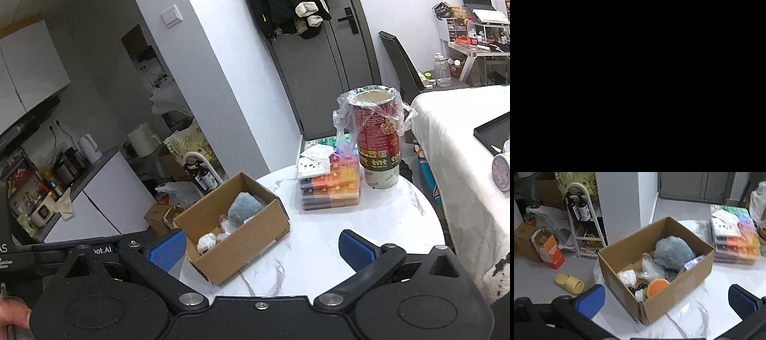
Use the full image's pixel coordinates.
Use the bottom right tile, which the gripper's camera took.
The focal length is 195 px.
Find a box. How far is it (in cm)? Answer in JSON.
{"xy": [669, 301], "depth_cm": 37.0}
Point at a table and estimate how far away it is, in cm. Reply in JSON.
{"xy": [703, 301], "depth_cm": 42.9}
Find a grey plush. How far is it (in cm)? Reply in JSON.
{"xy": [673, 252], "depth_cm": 42.0}
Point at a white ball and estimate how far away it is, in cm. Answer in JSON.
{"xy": [627, 276], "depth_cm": 42.1}
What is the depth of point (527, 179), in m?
1.356
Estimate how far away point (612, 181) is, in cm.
101.5
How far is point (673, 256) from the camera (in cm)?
41.9
